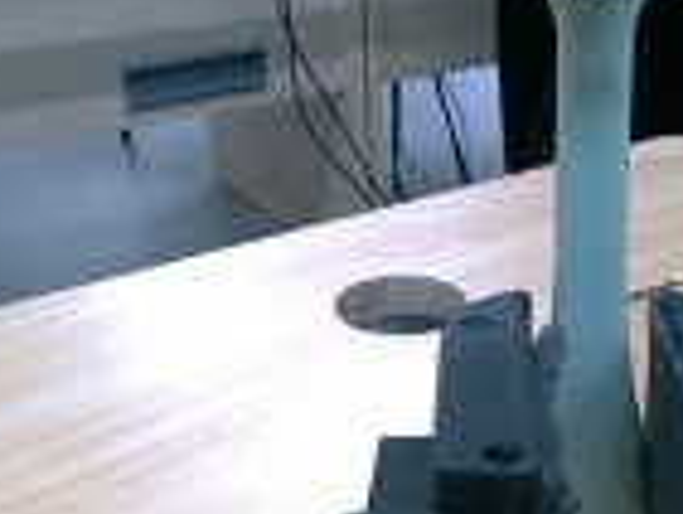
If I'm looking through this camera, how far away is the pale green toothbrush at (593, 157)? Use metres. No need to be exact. 0.09 m
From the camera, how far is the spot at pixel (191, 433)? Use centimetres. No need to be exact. 32 cm
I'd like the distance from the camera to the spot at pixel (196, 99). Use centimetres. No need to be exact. 157 cm
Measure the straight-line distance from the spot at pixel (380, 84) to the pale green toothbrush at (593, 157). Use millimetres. 1640 mm
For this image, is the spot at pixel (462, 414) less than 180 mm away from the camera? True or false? true
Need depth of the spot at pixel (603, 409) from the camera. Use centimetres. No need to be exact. 10 cm
